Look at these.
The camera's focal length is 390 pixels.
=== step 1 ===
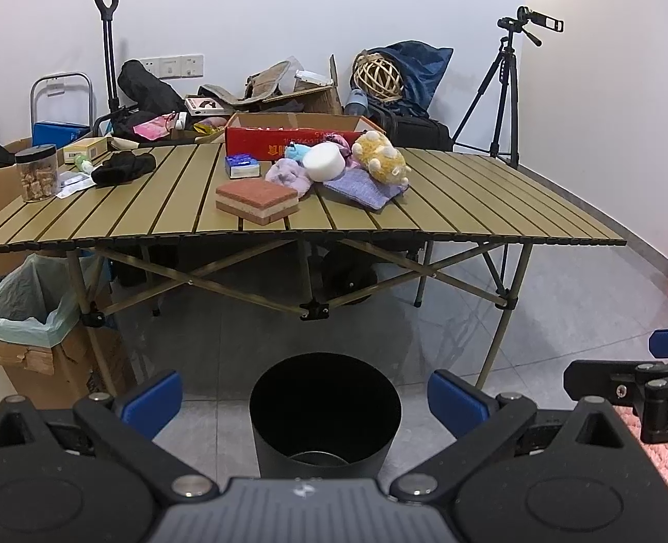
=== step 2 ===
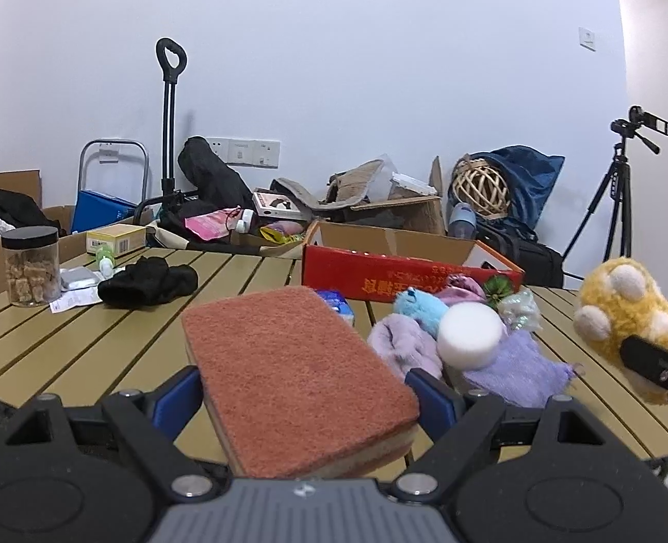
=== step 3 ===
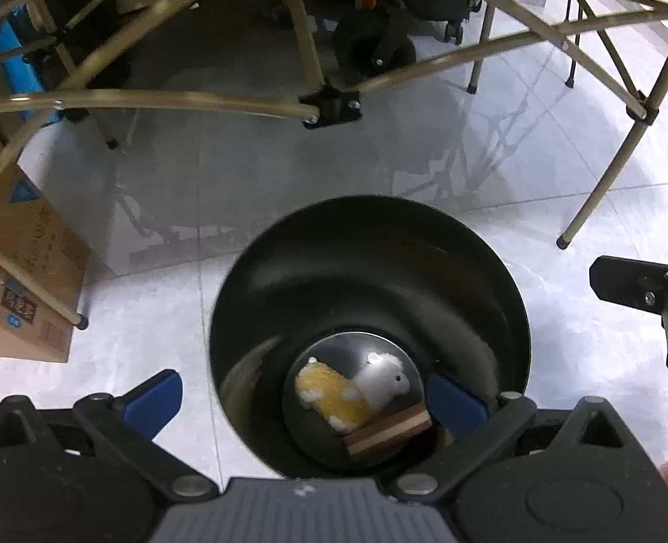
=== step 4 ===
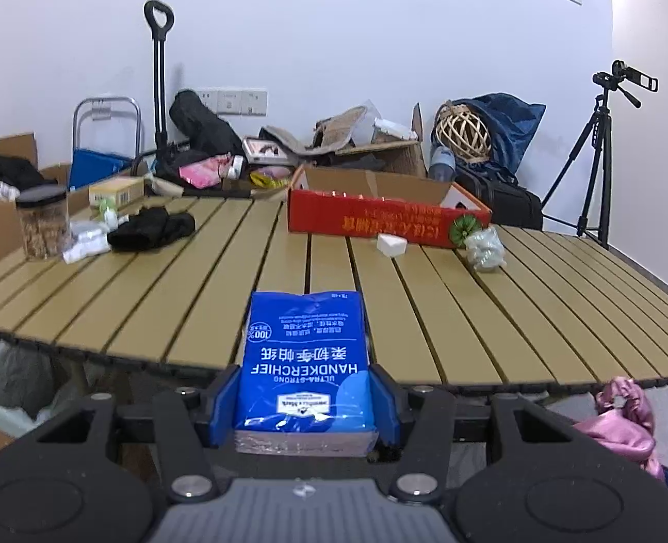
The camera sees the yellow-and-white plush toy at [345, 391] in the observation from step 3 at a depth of 43.7 centimeters.
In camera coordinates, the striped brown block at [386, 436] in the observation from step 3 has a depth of 40.1 centimeters.
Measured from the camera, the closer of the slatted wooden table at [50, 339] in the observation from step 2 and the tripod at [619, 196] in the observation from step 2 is the slatted wooden table.
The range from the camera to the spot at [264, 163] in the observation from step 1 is 75.3 centimeters.
